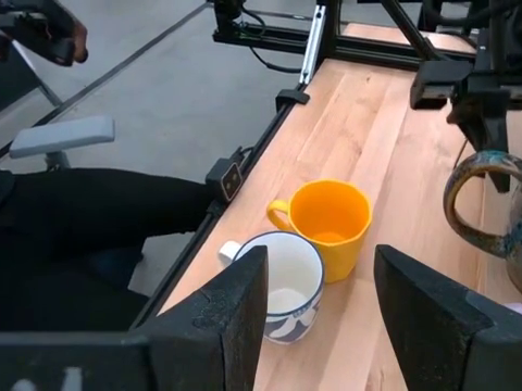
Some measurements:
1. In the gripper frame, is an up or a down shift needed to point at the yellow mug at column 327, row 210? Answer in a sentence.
To aim directly at the yellow mug at column 327, row 210, the end effector must shift, in its own frame, down.
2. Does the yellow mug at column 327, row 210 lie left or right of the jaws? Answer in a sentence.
The yellow mug at column 327, row 210 lies to the gripper's right.
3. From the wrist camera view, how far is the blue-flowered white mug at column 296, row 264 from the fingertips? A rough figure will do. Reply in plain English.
Straight-line range from the fingertips to the blue-flowered white mug at column 296, row 264: 9 in.
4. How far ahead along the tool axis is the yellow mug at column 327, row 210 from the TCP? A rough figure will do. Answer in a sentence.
Along the tool axis, the yellow mug at column 327, row 210 sits beyond the tool tip by 11 in.
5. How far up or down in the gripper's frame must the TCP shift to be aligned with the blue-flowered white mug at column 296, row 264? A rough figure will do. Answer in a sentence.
The gripper's vertical error to the blue-flowered white mug at column 296, row 264, expressed in its own frame, is 5 in down.
